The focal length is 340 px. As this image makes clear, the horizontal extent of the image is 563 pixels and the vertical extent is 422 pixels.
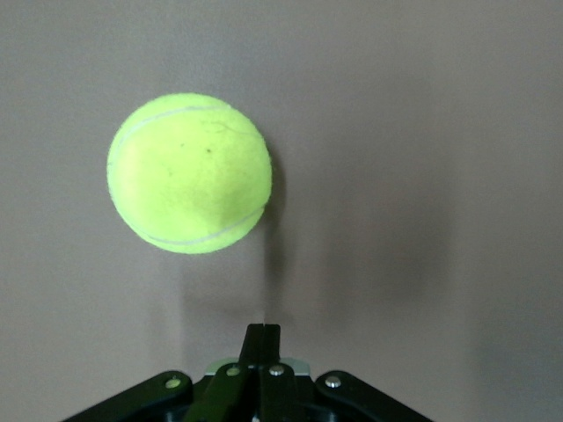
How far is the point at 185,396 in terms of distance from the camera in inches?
4.22

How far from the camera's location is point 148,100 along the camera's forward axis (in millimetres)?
162

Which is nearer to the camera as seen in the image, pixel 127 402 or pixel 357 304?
pixel 127 402

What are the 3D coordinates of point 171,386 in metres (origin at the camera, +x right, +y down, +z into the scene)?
(-0.036, 0.054, 0.107)

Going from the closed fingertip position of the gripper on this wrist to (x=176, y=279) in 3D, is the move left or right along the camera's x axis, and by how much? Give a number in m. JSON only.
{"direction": "left", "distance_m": 0.044}

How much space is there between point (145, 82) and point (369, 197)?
122 millimetres

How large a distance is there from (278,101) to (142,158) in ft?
0.238

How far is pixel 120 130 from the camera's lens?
12.7cm

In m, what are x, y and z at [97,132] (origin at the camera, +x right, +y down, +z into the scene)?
(-0.090, -0.040, 0.163)

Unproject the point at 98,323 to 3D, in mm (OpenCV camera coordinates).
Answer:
(-95, 56, 174)

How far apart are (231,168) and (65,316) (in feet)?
0.407

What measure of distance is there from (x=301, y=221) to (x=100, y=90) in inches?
4.52

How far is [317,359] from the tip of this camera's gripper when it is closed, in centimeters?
3.7

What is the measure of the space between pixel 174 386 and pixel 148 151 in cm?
8.0

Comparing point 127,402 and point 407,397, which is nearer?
point 127,402

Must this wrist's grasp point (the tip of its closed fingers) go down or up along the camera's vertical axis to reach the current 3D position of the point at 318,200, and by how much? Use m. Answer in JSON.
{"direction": "up", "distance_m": 0.070}

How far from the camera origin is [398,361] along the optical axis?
18.6 centimetres

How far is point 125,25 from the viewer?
0.157 metres

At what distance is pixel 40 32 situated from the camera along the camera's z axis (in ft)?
0.513

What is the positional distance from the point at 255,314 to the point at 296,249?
1.59 inches

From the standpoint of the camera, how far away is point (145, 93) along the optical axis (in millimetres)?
161

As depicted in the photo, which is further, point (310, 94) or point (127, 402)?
point (310, 94)

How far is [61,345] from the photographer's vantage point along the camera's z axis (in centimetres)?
17.5

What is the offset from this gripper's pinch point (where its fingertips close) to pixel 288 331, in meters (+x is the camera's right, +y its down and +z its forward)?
(0.012, 0.000, 0.016)

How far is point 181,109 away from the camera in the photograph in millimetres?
124
